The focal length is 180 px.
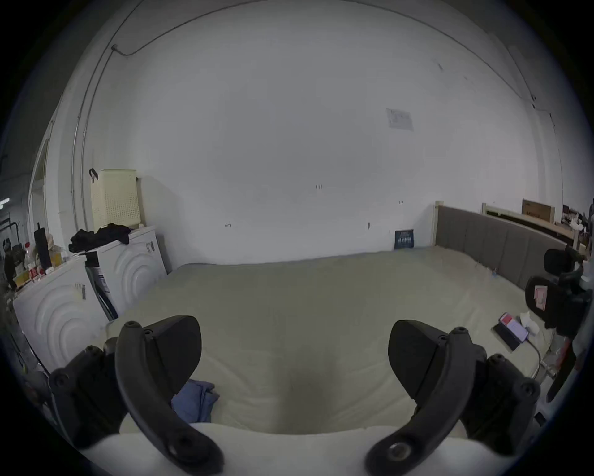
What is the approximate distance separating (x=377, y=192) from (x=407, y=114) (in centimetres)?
70.2

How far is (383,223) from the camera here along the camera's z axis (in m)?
1.15

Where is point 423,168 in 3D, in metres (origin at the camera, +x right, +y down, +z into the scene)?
(0.954, -0.531, 1.039)

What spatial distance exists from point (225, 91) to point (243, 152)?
52.7cm

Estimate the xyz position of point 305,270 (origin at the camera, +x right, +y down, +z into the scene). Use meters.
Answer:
(0.044, 0.175, 0.964)

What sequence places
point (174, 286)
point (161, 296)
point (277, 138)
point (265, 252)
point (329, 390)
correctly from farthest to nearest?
point (265, 252) > point (277, 138) > point (174, 286) > point (161, 296) > point (329, 390)

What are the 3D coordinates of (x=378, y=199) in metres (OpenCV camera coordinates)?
(0.560, -0.272, 1.108)

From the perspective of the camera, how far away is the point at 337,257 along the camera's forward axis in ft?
3.65

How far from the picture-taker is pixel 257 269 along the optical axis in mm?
1017

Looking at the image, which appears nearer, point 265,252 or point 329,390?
point 329,390

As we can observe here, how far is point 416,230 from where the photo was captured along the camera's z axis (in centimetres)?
116.3

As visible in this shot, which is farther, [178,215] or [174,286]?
[178,215]

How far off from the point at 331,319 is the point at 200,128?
1.39 meters

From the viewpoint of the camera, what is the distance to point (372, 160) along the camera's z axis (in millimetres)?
1038

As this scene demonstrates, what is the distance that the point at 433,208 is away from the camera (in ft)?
3.66

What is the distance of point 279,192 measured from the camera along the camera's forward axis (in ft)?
3.59

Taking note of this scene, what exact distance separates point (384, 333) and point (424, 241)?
1.09m

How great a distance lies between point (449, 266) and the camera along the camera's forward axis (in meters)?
0.73

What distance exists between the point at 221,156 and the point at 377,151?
1.05 meters

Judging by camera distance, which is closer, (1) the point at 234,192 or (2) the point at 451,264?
(2) the point at 451,264

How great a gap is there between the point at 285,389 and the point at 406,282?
68.1 centimetres

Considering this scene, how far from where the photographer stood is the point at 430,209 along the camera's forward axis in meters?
1.12

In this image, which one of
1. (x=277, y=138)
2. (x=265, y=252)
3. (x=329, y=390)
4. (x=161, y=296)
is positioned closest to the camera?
(x=329, y=390)
